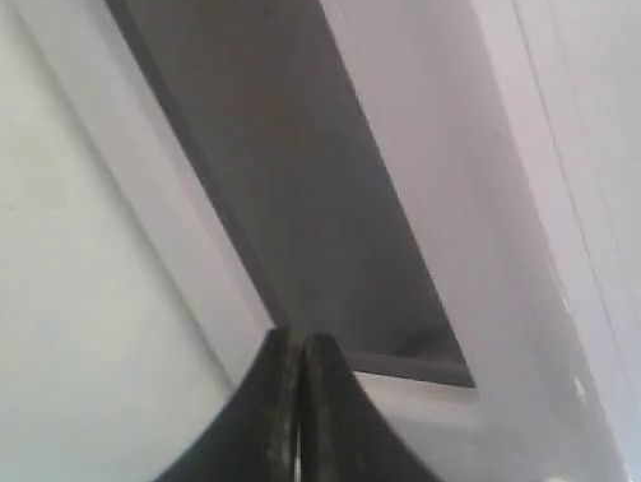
camera range to the spot at pixel 52,481	33.9 cm.
closer one (the spot at pixel 357,412, the spot at pixel 143,402)	The spot at pixel 357,412.
spatial distance the spot at pixel 143,402 to the spot at pixel 194,174	15.1 cm.
the spot at pixel 194,174 depth	31.9 cm.
